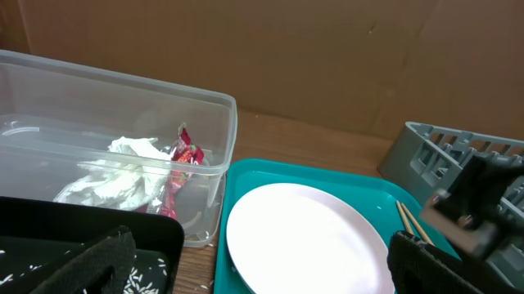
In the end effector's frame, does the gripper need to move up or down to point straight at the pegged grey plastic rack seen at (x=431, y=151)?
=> down
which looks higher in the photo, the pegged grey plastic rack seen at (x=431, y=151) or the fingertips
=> the pegged grey plastic rack seen at (x=431, y=151)
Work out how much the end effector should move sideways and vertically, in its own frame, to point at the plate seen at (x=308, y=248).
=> 5.2cm to the right, then 16.4cm down
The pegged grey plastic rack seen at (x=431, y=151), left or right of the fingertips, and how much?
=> 26.7cm to the right
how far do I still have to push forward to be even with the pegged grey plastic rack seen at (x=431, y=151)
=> 30.2cm
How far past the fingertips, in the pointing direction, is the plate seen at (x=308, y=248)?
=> 15.0cm
